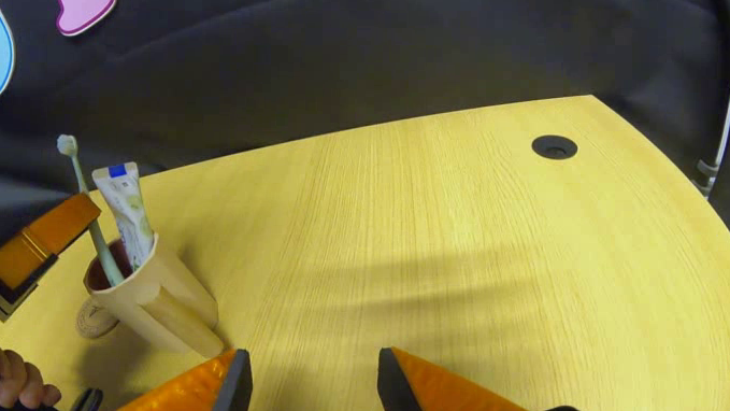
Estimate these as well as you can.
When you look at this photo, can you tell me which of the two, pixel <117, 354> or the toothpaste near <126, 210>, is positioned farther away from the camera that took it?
pixel <117, 354>
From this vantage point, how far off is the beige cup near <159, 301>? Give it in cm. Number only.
18.1
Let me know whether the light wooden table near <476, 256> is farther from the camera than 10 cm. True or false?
true
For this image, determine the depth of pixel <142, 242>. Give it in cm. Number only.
19.9
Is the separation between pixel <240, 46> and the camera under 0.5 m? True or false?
true
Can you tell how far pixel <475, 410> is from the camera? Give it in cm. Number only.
8.9
